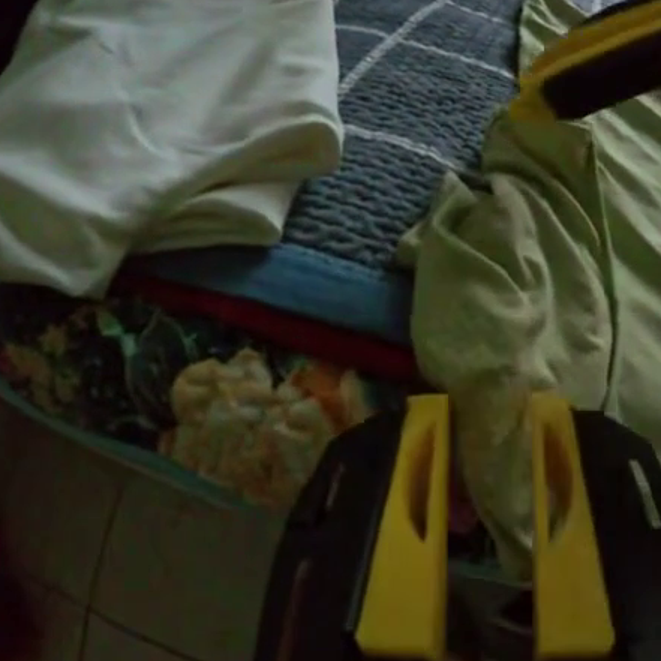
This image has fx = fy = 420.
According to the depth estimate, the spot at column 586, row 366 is 22 centimetres from the camera.
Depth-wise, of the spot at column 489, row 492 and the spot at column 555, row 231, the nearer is the spot at column 489, row 492.
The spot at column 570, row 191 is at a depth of 28 centimetres.
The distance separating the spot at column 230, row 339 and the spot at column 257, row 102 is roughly 17 centimetres.
